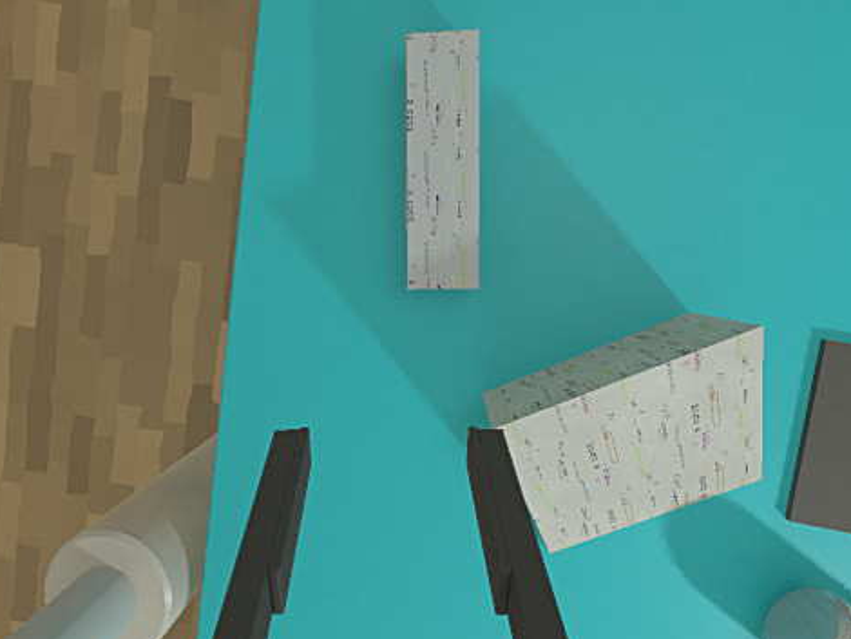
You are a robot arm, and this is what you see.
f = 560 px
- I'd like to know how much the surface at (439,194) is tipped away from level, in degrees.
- 0 deg.
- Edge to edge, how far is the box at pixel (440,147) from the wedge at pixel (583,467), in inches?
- 2.5 inches.
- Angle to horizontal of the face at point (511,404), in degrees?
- 90 deg.
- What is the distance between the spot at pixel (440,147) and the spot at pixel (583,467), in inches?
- 7.6 inches.
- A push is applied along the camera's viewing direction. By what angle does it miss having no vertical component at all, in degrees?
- 84 deg.
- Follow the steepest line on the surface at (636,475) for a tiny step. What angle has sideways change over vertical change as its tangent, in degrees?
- 54 deg.
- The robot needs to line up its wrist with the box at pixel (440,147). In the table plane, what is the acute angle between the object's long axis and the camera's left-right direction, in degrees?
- 90 deg.
